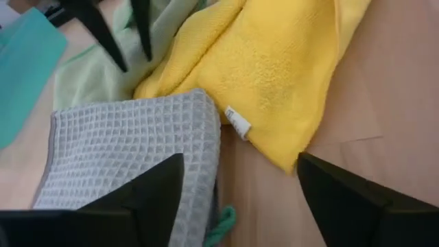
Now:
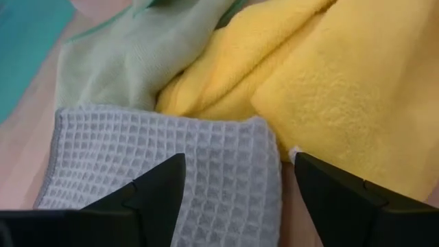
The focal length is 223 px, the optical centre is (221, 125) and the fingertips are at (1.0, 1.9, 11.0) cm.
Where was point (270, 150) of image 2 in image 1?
[208, 110]
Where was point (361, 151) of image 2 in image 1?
[280, 103]
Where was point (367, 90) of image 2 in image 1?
[276, 56]
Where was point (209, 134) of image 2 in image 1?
[162, 105]
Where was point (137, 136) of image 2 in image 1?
[113, 120]
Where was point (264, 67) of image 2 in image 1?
[208, 56]
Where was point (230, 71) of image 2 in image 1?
[183, 63]
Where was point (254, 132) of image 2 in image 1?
[193, 98]
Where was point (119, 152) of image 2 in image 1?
[100, 135]
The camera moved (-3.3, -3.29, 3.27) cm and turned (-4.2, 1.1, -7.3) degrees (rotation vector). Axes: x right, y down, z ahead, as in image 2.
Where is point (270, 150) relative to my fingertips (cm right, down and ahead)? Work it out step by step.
In image 1: (208, 110)
Lens distortion: small
With the camera's turn undone = (208, 110) rotated by (4.2, -1.1, 7.3) degrees = (207, 92)
Parallax in x = 207 - 270 = -63 px
Pixels from centre = 207 - 221 = -14 px
Depth = (focal length × move right - pixels from centre × move ahead) / parallax = (223 × (-3.3) - (-14) × 3.27) / (-63) = (-735.9 - (-45.78)) / (-63) = -690.12 / (-63) = 11.0 cm
Right of the camera = (x - centre x) × depth / focal length = (270 - 221) × 11.0 / 223 = 2.4 cm
Down from the camera = (y - centre y) × depth / focal length = (150 - 125) × 11.0 / 223 = 1.2 cm
Offset = (right, down, depth) - fingertips = (2.4, 1.2, 11.0) - (1.0, 1.9, 11.0) = (1.4, -0.7, 0.0) cm
Would the fingertips close on that exact spot? yes
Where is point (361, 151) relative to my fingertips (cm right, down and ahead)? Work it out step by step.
In image 1: (280, 103)
Lens distortion: small
With the camera's turn undone = (280, 103) rotated by (4.2, -1.1, 7.3) degrees = (279, 94)
Parallax in x = 279 - 361 = -82 px
Pixels from centre = 279 - 221 = 58 px
Depth = (focal length × move right - pixels from centre × move ahead) / parallax = (223 × (-3.3) - 58 × 3.27) / (-82) = (-735.9 - 189.66) / (-82) = -925.56 / (-82) = 11.3 cm
Right of the camera = (x - centre x) × depth / focal length = (361 - 221) × 11.3 / 223 = 7.1 cm
Down from the camera = (y - centre y) × depth / focal length = (151 - 125) × 11.3 / 223 = 1.3 cm
Offset = (right, down, depth) - fingertips = (7.1, 1.3, 11.3) - (1.0, 1.9, 11.0) = (6.1, -0.6, 0.3) cm
Would the fingertips close on that exact spot? no
